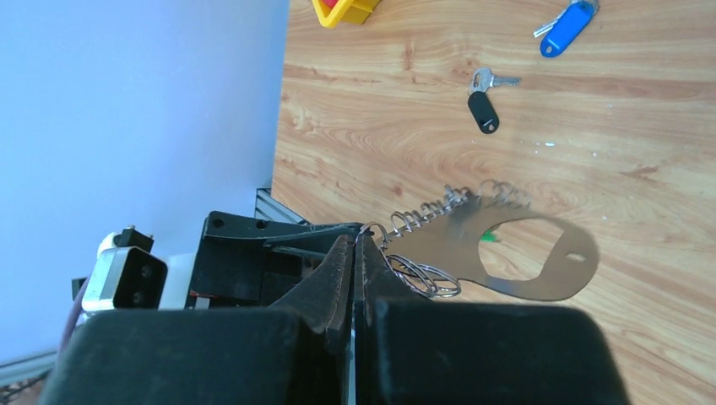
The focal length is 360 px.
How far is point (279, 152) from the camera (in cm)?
72.4
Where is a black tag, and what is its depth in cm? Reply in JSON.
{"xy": [478, 101], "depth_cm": 38.0}
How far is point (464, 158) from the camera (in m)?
0.402
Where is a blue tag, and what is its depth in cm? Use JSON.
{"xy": [575, 18], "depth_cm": 30.4}
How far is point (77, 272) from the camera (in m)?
0.639
